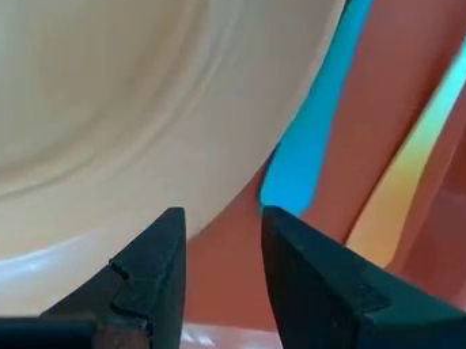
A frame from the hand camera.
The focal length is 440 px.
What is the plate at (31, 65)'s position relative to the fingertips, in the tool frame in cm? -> 5.8 left; 3.2 up; 4.3 forward
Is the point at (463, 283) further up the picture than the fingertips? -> no
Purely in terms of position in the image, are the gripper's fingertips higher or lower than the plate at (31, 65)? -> lower
